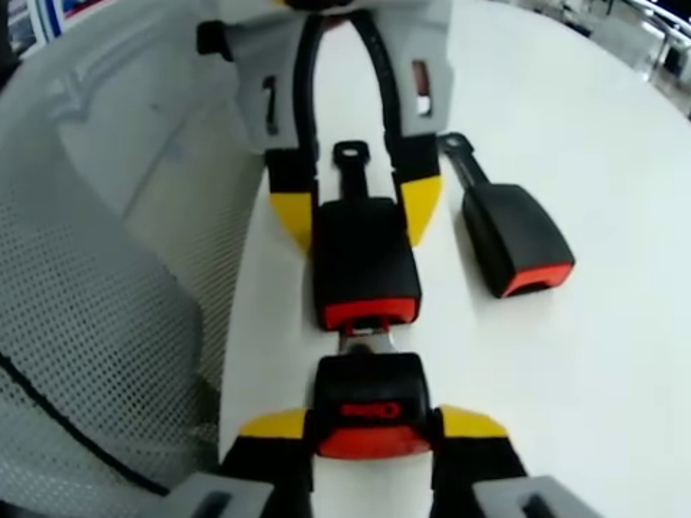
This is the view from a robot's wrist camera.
distance camera to the spot at (297, 143) (m): 0.13
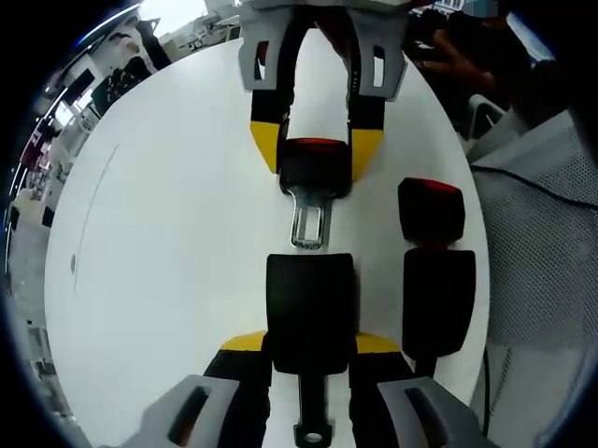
distance camera to the spot at (398, 307) (m): 0.13
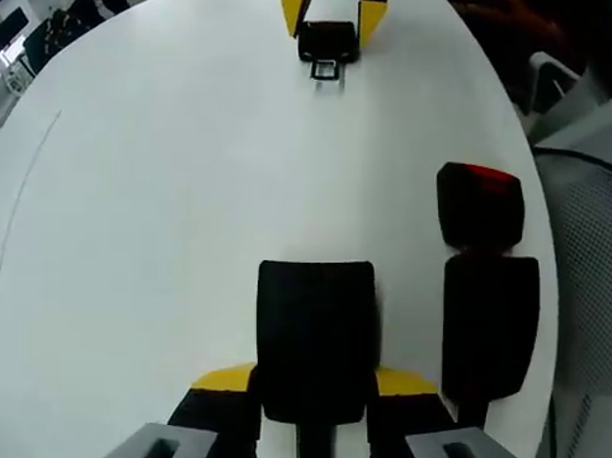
distance camera to the spot at (392, 324) (m): 0.13
